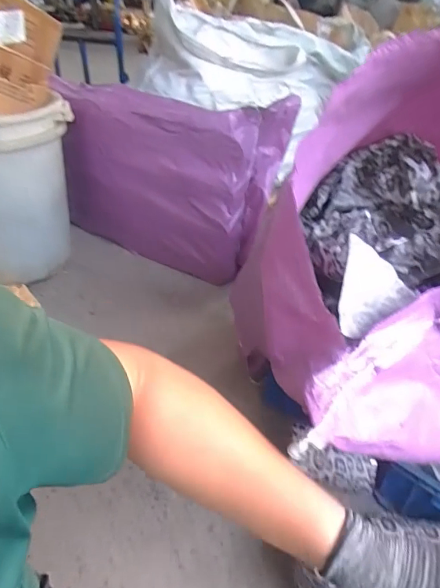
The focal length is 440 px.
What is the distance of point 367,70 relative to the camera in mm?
437

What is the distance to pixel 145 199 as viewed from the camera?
1.42m

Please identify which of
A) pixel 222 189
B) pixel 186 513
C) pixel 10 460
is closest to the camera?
pixel 10 460

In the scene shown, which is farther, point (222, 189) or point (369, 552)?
point (222, 189)

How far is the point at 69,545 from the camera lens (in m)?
0.82

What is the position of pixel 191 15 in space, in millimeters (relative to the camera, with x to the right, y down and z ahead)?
(-86, -847, 1353)

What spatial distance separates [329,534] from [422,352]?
245 mm

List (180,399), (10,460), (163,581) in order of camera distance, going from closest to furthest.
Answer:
(10,460) → (180,399) → (163,581)

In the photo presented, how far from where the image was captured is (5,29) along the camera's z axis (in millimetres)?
1113

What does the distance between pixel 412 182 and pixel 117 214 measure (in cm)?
109.9

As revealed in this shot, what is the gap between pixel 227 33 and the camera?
4.341 ft

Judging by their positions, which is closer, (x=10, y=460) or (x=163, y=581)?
(x=10, y=460)

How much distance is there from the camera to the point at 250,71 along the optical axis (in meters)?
1.43

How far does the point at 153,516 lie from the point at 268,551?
0.763 feet

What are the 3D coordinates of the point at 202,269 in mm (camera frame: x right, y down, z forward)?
(-56, -80, 1453)

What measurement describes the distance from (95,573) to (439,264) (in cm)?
77.2

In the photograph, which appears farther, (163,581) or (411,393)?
(163,581)

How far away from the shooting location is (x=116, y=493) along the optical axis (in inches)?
35.64

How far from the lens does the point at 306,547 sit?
1.210 ft

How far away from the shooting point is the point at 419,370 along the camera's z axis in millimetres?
515

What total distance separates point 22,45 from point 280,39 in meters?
0.78

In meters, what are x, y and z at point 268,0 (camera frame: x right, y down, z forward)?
(0.219, -1.310, 1.985)

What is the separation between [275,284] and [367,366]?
137mm
